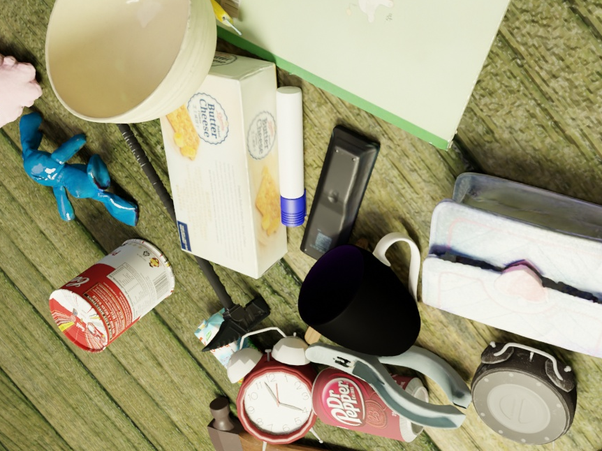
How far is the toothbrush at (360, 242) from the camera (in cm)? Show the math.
Edge pixels: (364, 237), (308, 343)
True span parallel to the image plane ≈ 12.4 cm
Span in pixels = √((364 - 308)² + (343 - 237)²) = 120 px
Focal length ≈ 640 px
Depth = focal length × true span / span in pixels = 640 × 12.4 / 120 = 66.1 cm
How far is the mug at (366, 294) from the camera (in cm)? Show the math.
Edge pixels: (390, 233), (390, 356)
True span parallel to the image plane ≈ 11.4 cm
Span in pixels = 356 - 233 = 123 px
Depth = focal length × true span / span in pixels = 640 × 11.4 / 123 = 59.3 cm
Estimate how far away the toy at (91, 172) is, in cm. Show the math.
Edge pixels: (39, 113), (118, 220)
True span parallel to the image plane ≈ 15.3 cm
Span in pixels = √((118 - 39)² + (220 - 113)²) = 133 px
Depth = focal length × true span / span in pixels = 640 × 15.3 / 133 = 73.6 cm
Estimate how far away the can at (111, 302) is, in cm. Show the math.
Edge pixels: (60, 331), (166, 257)
True span parallel to the image plane ≈ 15.3 cm
Span in pixels = √((166 - 60)² + (331 - 257)²) = 129 px
Depth = focal length × true span / span in pixels = 640 × 15.3 / 129 = 75.9 cm
